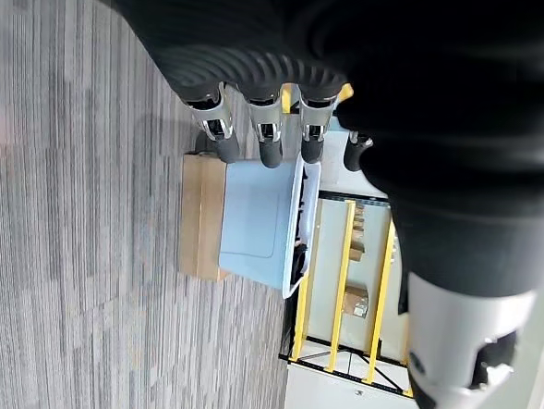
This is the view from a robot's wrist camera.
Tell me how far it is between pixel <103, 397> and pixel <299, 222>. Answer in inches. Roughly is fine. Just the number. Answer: 33
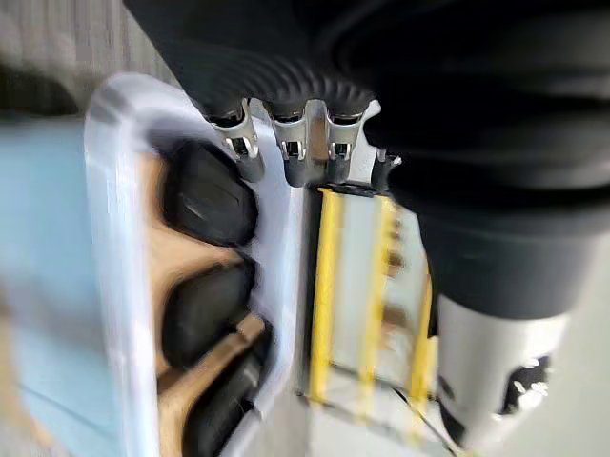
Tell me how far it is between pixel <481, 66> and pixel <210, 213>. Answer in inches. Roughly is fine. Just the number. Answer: 15
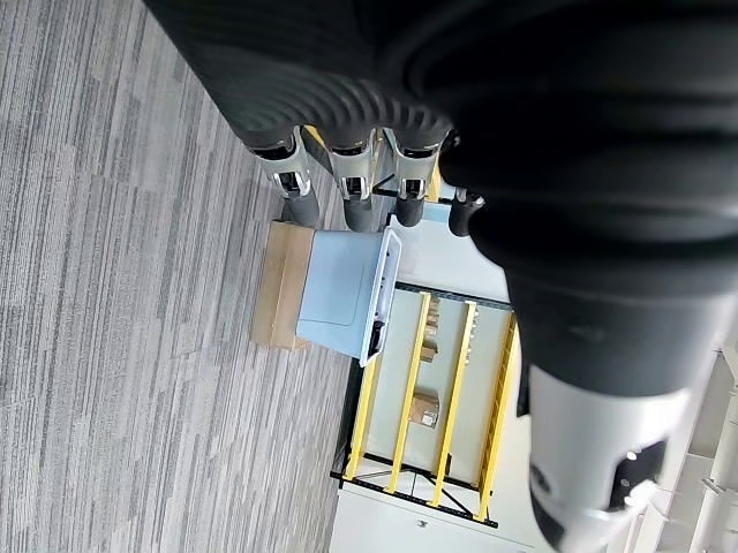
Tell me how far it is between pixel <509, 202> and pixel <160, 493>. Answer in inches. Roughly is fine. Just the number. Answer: 48
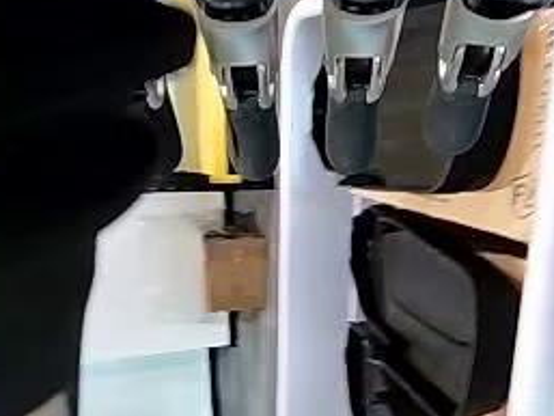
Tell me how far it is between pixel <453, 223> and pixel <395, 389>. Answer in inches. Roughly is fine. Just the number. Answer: 6
